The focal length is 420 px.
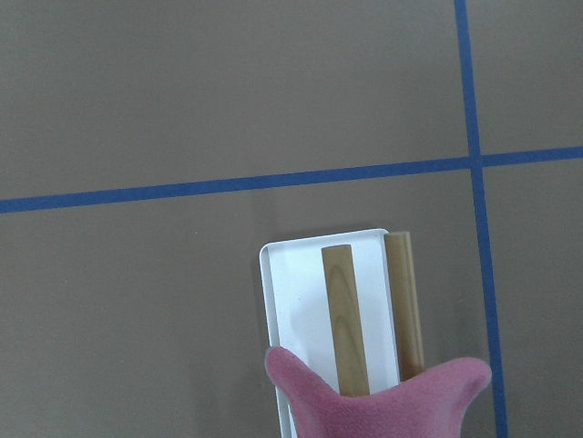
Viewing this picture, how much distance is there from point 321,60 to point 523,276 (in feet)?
0.799

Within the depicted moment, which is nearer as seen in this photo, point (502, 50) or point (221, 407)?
point (221, 407)

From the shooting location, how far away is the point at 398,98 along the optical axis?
34.5cm

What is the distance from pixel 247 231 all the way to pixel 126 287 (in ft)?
0.333

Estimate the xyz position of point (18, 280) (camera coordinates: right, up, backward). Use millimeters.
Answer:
(-205, -44, -316)

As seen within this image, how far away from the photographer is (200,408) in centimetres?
32.8

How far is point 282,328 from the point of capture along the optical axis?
13.15 inches

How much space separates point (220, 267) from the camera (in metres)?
0.330

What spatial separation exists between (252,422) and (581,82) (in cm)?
39.2

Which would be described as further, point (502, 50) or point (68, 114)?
point (502, 50)

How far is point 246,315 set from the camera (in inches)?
13.07

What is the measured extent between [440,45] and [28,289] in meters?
0.376

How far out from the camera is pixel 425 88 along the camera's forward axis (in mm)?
347

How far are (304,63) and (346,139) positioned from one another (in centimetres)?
6.9

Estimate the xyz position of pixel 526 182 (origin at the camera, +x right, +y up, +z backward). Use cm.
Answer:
(19.7, 3.2, -35.4)

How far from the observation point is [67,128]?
32.1cm

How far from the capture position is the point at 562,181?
14.06 inches

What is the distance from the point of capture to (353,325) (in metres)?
0.201

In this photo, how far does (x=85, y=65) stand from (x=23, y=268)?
0.527 feet

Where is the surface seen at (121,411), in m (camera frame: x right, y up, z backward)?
(-0.130, -0.144, -0.323)
